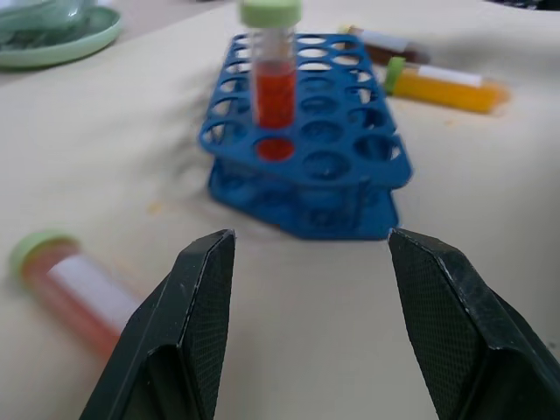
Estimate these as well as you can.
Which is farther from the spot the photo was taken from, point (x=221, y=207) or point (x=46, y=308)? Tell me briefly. That would be point (x=221, y=207).
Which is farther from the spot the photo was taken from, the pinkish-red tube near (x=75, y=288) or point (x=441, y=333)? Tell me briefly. That would be the pinkish-red tube near (x=75, y=288).
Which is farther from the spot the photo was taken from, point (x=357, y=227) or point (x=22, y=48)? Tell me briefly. That would be point (x=22, y=48).
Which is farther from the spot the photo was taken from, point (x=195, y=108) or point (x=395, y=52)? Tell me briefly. That would be point (x=395, y=52).
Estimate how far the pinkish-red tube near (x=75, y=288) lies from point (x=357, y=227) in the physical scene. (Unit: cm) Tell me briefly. It's about 16 centimetres.
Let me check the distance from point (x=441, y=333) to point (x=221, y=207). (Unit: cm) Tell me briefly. Best guess: 18 centimetres.
